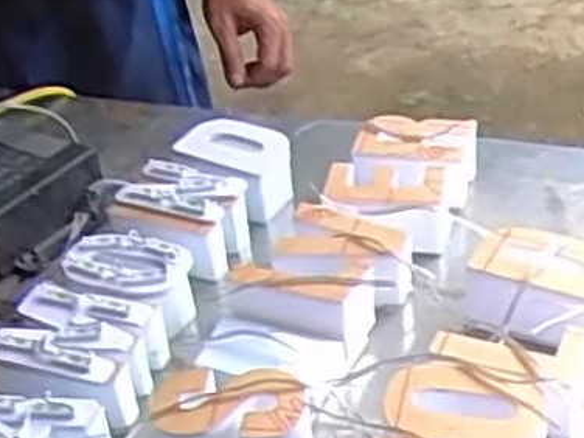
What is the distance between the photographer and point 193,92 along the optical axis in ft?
3.638

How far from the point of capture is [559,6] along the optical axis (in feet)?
9.090

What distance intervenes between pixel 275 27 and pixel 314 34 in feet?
5.234

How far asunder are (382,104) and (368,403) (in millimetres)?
1871

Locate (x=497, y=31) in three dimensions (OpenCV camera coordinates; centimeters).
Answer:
(50.7, -46.0, 258.8)

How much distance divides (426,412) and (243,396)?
9.9 cm

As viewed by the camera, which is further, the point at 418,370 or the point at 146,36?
the point at 146,36

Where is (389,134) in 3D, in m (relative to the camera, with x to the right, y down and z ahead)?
(0.071, -0.062, 0.761)

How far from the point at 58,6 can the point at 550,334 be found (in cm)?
55.6

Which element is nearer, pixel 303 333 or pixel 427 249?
pixel 303 333

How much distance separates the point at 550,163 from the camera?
801mm

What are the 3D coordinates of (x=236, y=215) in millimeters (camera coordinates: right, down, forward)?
(-38, -3, 723)

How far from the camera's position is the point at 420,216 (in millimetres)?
698

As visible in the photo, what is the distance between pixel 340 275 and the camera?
64.2cm

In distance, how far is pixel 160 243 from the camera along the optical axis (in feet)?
2.240

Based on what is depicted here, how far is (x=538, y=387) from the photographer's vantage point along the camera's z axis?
544mm

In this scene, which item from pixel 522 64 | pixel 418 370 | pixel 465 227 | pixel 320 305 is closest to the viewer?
pixel 418 370

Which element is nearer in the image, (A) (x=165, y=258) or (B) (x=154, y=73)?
(A) (x=165, y=258)

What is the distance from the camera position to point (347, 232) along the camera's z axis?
26.64 inches

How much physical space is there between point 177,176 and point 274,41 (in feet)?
1.038

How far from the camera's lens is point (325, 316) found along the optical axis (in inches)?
24.70

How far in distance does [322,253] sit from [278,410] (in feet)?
0.453

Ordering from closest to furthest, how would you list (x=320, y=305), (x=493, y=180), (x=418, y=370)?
(x=418, y=370) < (x=320, y=305) < (x=493, y=180)
